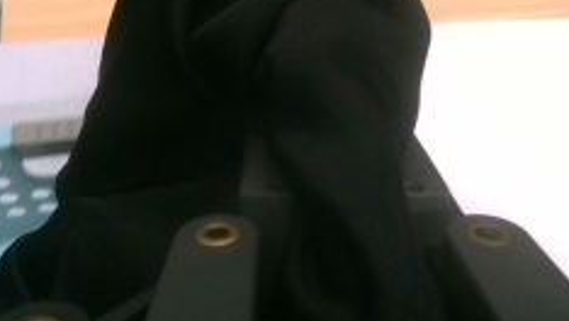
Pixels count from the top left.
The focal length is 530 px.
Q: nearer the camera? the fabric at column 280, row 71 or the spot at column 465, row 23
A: the fabric at column 280, row 71
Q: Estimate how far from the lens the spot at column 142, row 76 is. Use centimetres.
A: 13.0 cm
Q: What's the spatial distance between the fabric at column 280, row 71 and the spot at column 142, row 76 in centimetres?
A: 5.1 cm
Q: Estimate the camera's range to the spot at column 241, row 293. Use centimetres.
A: 6.3 cm
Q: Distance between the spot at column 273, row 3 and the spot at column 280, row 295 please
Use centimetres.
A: 5.6 cm
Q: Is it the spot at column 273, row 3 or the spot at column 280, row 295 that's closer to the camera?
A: the spot at column 280, row 295
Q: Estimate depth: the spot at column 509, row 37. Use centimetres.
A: 43.3 cm
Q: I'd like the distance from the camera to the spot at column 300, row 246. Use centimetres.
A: 8.1 cm
